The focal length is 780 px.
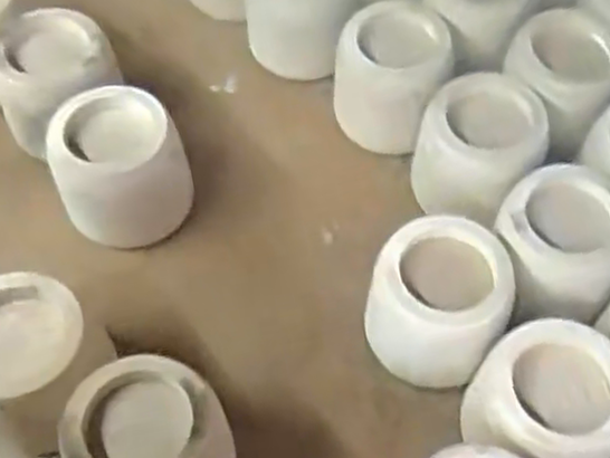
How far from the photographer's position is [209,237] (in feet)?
2.879

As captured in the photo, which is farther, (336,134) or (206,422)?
(336,134)

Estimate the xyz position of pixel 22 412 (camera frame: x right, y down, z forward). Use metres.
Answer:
(-0.278, 0.181, 0.775)

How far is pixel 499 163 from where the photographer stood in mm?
769

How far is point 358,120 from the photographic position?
0.875 metres

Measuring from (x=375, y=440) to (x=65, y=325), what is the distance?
30.2 cm

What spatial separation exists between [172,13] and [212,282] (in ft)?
1.269

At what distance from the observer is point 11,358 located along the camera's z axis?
2.196 ft

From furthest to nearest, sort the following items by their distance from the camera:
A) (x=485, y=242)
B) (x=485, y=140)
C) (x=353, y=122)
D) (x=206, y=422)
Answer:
(x=353, y=122)
(x=485, y=140)
(x=485, y=242)
(x=206, y=422)

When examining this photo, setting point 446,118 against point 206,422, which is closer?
point 206,422

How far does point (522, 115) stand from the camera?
792mm

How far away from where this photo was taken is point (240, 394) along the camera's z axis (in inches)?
29.92

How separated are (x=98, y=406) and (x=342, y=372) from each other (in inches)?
9.31

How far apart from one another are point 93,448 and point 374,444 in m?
0.258

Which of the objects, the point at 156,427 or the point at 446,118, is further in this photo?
the point at 446,118

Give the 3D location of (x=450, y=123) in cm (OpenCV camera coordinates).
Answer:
(15.1, -10.9, 81.2)

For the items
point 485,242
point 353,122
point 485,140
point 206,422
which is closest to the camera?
point 206,422

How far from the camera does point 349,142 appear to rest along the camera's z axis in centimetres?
92.7

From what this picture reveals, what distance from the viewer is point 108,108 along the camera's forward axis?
0.812 m

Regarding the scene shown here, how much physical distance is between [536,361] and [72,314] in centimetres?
40.7

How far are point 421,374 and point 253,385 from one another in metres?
0.165

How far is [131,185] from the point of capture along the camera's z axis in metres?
0.788

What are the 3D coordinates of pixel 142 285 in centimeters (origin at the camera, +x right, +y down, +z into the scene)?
(-17.4, 6.1, 84.6)
